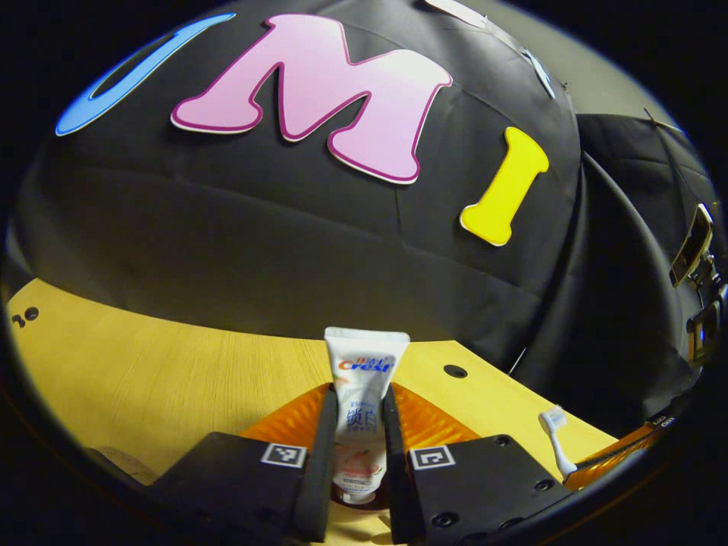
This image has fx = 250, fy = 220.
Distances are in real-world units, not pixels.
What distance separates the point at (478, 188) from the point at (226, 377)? 54.6 centimetres
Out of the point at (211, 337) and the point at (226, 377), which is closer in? The point at (226, 377)
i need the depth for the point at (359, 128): 27.3 centimetres
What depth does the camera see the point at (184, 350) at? 27.9 centimetres
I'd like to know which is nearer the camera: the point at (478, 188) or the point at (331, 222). The point at (331, 222)
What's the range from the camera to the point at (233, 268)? 31.5 centimetres
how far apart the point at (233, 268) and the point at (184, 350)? 17.0 centimetres
